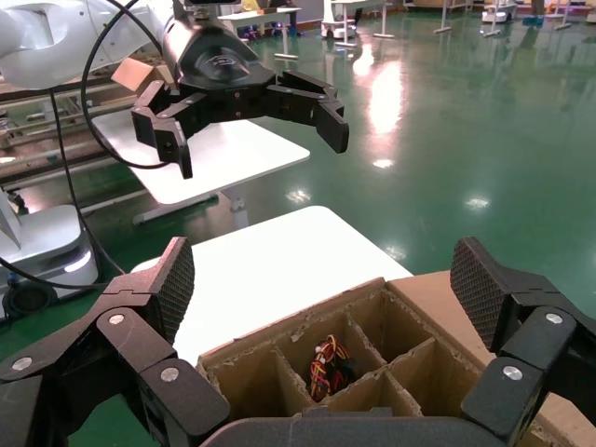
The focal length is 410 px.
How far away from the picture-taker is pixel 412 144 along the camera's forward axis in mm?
3143

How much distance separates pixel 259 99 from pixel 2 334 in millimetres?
2029

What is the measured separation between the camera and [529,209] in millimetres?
2333

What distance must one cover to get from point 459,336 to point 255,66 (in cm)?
35.3

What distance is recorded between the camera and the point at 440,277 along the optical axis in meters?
0.564

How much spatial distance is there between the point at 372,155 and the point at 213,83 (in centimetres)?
279.9

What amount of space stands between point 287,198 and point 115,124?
1096mm

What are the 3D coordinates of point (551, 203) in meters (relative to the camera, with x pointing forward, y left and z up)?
(2.379, -1.485, 0.117)

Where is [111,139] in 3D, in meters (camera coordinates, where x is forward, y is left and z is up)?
(1.797, 0.832, 0.376)

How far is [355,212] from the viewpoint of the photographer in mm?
2421

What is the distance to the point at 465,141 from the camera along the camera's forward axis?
313.2 centimetres

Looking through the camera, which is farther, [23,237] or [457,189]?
[457,189]

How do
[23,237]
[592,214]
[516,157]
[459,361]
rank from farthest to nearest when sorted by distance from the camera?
[516,157], [592,214], [23,237], [459,361]

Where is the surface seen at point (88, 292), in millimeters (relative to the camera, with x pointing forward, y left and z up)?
(1960, 1027, -339)

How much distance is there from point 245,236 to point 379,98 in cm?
333.0

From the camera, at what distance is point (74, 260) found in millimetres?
1862

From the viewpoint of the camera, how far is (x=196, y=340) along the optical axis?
818mm

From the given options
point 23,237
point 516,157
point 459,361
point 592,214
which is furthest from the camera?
point 516,157

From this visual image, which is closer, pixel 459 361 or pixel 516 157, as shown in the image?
pixel 459 361

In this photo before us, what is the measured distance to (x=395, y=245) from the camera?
2.141m

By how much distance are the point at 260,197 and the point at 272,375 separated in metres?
2.172

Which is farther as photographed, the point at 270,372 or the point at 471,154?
the point at 471,154

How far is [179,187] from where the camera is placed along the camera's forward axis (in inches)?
52.80
